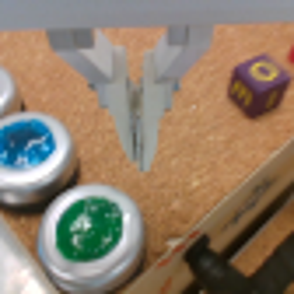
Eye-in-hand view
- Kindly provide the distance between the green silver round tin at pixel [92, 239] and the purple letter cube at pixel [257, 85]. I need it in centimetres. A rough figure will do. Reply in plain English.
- The direct distance between the green silver round tin at pixel [92, 239] and the purple letter cube at pixel [257, 85] works out to 18 cm.
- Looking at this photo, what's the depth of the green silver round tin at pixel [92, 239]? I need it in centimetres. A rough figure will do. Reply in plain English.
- From the lens, the green silver round tin at pixel [92, 239] is about 22 cm away.
